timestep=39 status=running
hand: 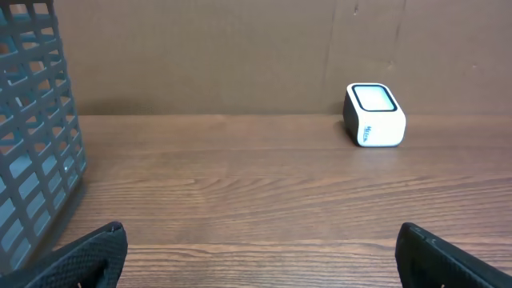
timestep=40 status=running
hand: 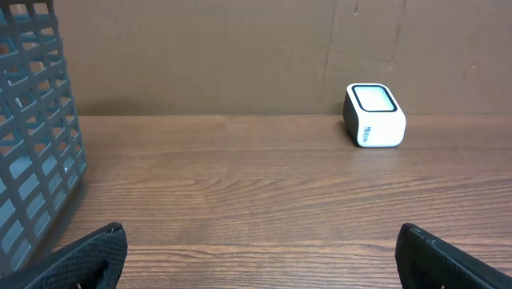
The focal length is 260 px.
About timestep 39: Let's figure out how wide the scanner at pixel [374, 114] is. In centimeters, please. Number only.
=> 11.5
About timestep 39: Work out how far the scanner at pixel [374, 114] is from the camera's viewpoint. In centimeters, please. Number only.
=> 46.5
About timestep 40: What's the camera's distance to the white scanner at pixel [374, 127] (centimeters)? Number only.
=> 46.4
